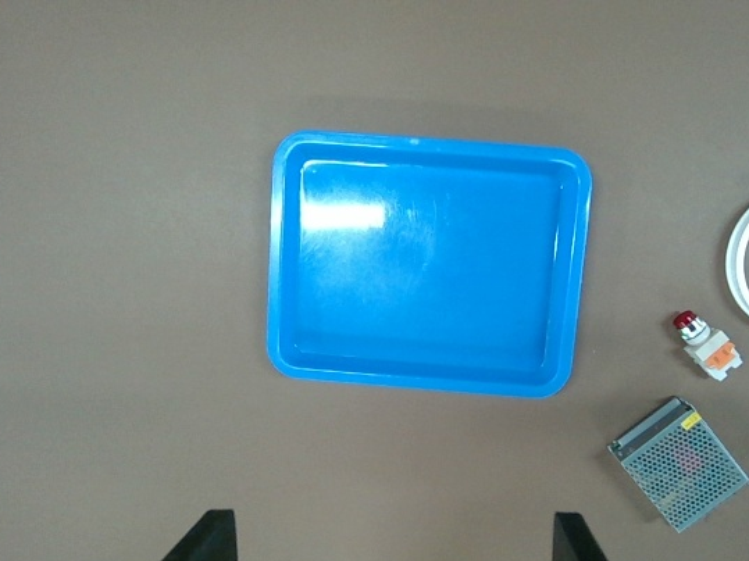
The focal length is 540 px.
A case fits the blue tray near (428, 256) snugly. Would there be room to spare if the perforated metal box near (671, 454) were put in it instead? yes
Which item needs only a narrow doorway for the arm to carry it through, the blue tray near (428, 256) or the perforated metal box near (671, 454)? the perforated metal box
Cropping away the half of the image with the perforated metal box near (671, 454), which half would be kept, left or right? left
